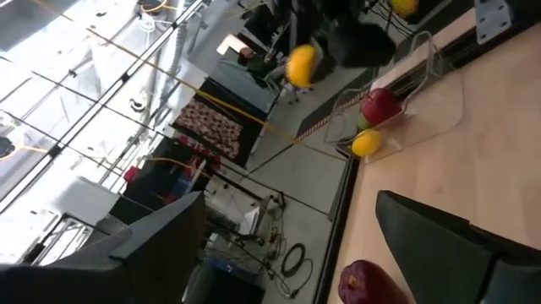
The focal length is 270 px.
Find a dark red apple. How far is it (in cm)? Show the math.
Location: (367, 286)
Opposite edges: (340, 282), (394, 282)
Span in pixels = 394 - 340 = 54 px
Real span ≈ 6.8 cm
Depth = focal length × real span / span in pixels = 270 × 6.8 / 54 = 34.0 cm
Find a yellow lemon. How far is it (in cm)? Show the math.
Location: (367, 143)
Opposite edges: (352, 143), (380, 143)
Span in pixels = 380 - 352 = 28 px
Real span ≈ 5.8 cm
Depth = focal length × real span / span in pixels = 270 × 5.8 / 28 = 55.9 cm
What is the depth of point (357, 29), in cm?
24.8
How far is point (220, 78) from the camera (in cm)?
492.1
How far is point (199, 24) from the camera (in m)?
4.793
